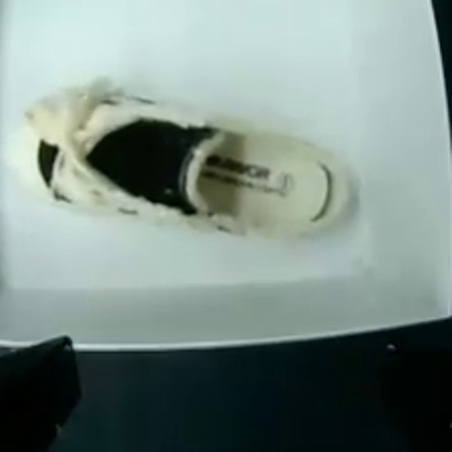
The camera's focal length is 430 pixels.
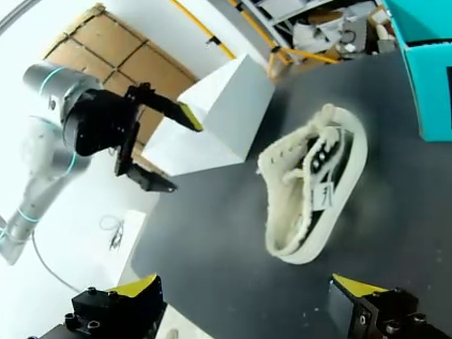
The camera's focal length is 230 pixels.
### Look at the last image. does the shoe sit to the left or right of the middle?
Right

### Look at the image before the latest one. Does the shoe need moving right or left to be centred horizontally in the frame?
Right

